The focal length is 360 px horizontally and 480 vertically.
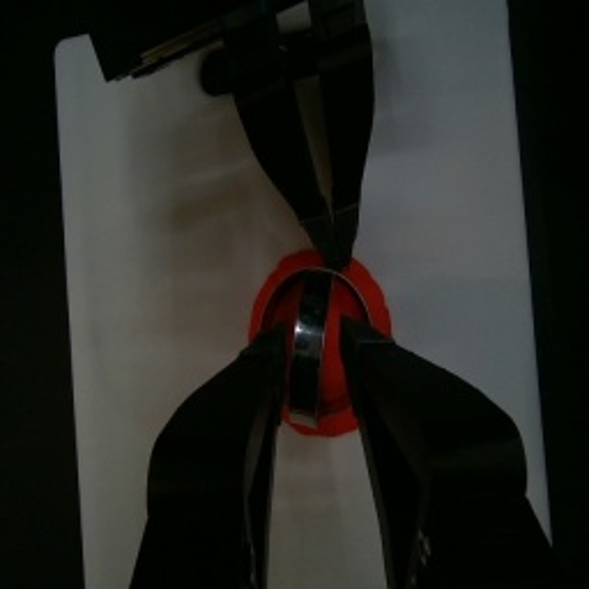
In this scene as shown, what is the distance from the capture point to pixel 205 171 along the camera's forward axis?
219 millimetres

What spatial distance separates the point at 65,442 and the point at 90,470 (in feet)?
0.071

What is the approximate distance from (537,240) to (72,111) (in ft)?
0.939

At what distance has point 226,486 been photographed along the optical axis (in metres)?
0.070

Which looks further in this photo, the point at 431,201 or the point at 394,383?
the point at 431,201

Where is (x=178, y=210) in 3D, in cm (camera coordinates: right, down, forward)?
(-7.0, -3.9, 22.1)

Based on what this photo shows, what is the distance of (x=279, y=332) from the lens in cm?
12.9

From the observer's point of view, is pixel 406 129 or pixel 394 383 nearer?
pixel 394 383

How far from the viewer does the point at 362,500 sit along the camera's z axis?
20.0 centimetres

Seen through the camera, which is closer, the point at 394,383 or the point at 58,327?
the point at 394,383

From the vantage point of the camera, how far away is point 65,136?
23.1 cm

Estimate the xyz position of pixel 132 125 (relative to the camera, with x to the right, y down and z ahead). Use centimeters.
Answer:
(-10.1, -8.0, 22.6)

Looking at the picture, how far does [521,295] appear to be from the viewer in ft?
0.634

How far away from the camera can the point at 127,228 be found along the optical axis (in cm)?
22.4

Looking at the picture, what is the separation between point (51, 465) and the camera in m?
0.226

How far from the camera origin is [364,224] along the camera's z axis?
20.5 cm

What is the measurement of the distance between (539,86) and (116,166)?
0.822ft

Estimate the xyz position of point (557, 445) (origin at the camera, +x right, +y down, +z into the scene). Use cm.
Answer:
(13.9, 5.9, 18.7)

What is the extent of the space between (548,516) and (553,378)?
5.4 centimetres

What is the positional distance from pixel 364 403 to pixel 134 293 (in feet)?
0.530

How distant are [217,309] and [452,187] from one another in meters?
0.144
